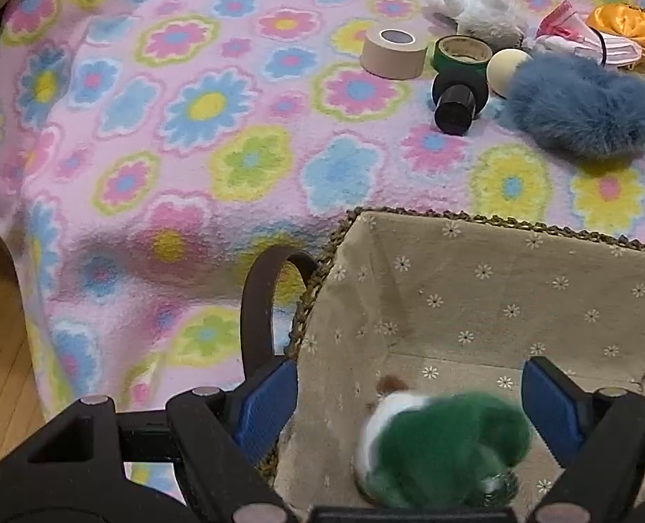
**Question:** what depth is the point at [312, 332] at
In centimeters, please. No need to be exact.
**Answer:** 22 centimeters

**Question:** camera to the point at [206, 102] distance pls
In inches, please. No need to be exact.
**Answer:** 14 inches

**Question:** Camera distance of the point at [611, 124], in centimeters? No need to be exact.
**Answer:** 26 centimeters

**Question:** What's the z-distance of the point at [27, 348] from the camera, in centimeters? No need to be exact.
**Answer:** 90 centimeters

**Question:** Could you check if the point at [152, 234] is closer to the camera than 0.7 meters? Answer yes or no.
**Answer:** yes

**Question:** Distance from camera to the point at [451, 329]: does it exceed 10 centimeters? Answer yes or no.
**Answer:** yes

